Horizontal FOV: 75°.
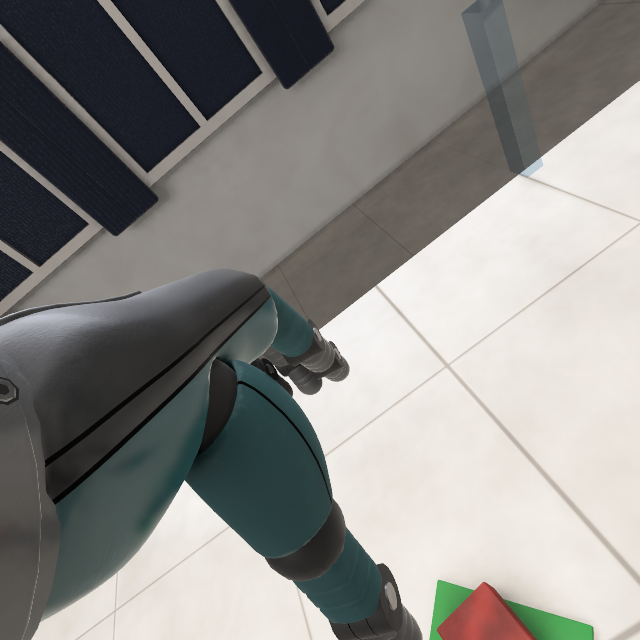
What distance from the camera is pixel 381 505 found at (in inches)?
19.35

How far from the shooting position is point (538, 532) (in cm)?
39.4

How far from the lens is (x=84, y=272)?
229.7 centimetres

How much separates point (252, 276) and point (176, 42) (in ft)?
6.915

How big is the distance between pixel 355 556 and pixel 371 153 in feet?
8.484

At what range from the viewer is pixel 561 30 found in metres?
2.428

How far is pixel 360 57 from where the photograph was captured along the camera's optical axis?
2159 millimetres

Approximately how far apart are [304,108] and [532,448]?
2.185 metres

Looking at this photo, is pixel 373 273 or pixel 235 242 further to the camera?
pixel 235 242

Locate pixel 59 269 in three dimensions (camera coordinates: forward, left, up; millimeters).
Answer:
(2246, 1399, 271)

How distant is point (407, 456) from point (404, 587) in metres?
0.137

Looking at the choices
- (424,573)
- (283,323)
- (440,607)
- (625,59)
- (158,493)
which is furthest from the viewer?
(625,59)

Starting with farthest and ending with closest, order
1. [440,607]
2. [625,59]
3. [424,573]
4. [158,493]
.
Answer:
[625,59], [424,573], [440,607], [158,493]

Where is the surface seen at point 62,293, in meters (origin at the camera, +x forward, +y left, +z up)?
(2.320, 1.429, 0.147)

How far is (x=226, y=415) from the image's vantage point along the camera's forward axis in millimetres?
87

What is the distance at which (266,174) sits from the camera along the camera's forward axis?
2.328 meters

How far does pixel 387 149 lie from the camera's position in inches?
97.55

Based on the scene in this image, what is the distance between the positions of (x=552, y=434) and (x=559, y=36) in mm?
2915

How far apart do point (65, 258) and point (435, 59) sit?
2.217 meters

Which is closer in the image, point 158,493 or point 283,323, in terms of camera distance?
point 158,493

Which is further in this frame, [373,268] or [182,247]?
[182,247]

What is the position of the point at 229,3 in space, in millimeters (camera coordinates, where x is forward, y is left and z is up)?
(1755, 380, 1328)

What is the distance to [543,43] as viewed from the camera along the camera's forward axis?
2.435 metres
